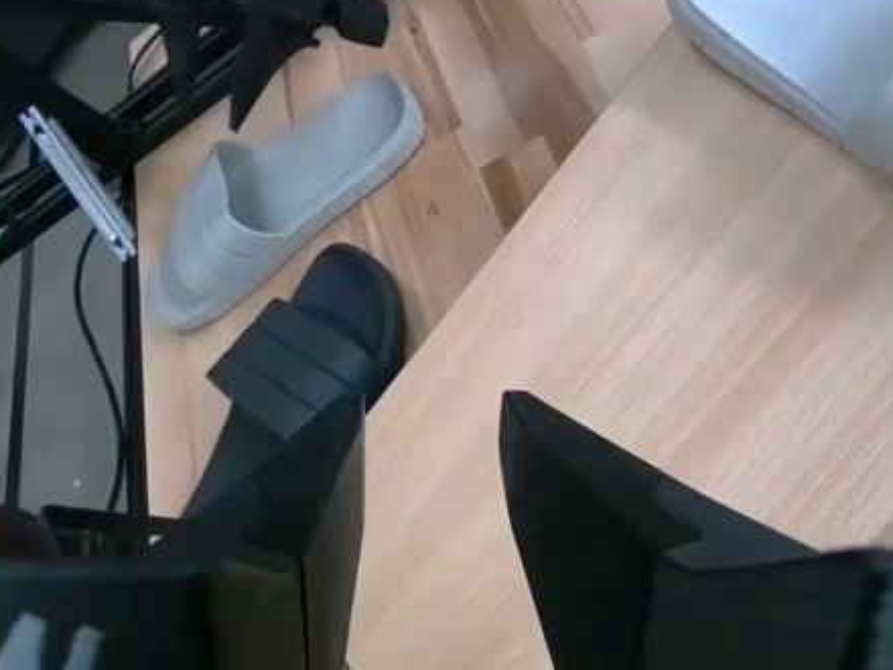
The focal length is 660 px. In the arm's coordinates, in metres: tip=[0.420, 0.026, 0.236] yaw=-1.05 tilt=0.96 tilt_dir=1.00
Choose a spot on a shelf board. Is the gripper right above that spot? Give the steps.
Shelf board: at (691, 305)
Going straight down, the gripper lands at: (675, 541)
Error right in the image: about 0.025 m
Error up in the image: about 0.094 m
Image right, in the arm's axes = (cos(yaw), sin(yaw)) = (cos(-1.05), sin(-1.05)) = (0.498, -0.867)
Image up, in the arm's axes = (-sin(yaw), cos(yaw)) = (0.867, 0.498)
Move = error right * image right + error up * image up = 0.025 * (0.498, -0.867) + 0.094 * (0.867, 0.498) = (0.094, 0.025) m
Goal = tip + move = (0.420, 0.026) + (0.094, 0.025) = (0.514, 0.051) m
Distance to move = sqrt(0.094^2 + 0.025^2) = 0.097 m
Lined up (within 0.02 m)? 0.097 >= 0.02, so no
